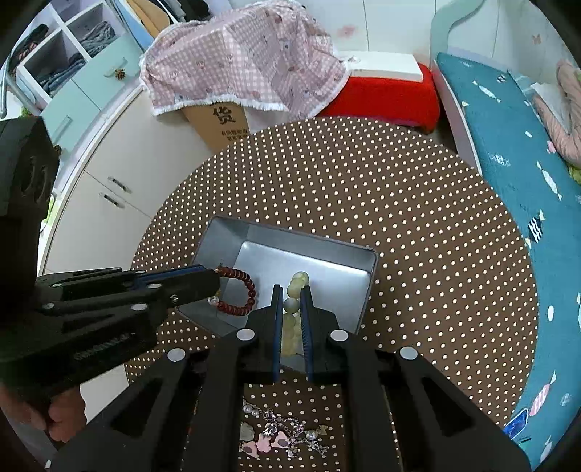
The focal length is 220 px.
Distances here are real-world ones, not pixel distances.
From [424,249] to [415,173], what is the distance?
9.5cm

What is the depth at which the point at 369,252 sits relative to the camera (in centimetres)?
14.8

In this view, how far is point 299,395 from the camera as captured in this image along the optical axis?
0.173 metres

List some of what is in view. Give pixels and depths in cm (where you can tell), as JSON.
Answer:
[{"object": "pale yellow bead bracelet", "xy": [298, 281]}, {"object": "round table", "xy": [418, 218], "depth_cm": 20.7}]

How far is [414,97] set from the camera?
2.733 feet

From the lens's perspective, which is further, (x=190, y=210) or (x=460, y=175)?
(x=190, y=210)

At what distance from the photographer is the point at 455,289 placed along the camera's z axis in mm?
169

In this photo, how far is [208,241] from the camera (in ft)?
0.636

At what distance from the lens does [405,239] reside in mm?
203

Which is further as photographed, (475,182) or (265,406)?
(475,182)

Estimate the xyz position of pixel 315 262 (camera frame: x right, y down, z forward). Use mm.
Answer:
(24, 25, 217)

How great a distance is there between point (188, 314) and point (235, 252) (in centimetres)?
9.2

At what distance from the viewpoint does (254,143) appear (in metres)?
0.316

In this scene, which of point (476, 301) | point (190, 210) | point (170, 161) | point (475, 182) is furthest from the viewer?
point (170, 161)

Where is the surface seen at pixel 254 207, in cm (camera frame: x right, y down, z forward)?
(-4.4, -3.6, 26.9)

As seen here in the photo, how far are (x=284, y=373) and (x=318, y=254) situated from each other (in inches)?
4.68

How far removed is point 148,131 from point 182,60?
34.3cm

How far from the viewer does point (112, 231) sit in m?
0.679
